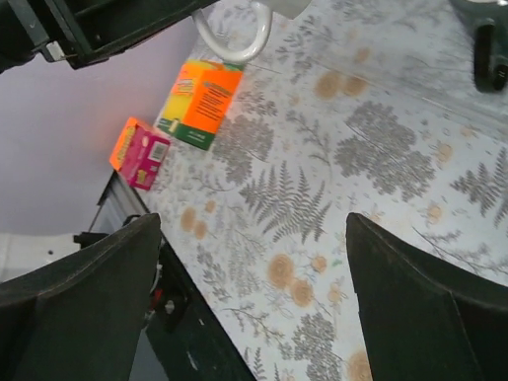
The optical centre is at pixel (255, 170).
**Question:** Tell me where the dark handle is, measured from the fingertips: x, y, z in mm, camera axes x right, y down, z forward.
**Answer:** (190, -94, 159)

